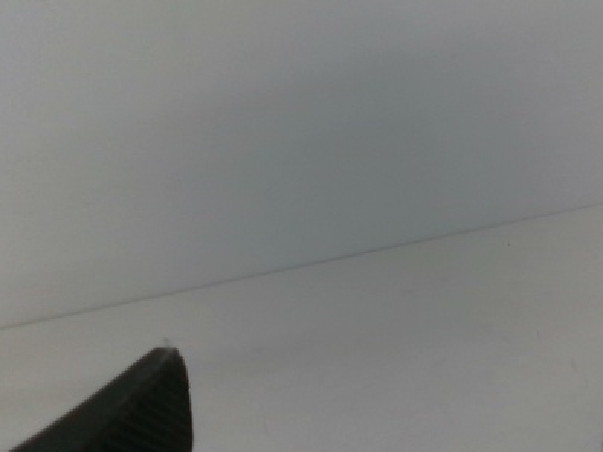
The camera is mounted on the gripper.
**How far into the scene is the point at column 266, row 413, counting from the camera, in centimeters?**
about 45.5 cm

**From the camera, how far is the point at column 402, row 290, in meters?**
about 0.555 m

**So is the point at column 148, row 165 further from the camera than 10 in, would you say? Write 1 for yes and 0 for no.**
1

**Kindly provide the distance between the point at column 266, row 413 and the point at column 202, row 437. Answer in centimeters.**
about 4.3 cm

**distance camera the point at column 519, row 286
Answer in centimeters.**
about 50.9 cm

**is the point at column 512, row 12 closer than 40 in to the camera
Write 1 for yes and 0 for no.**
1

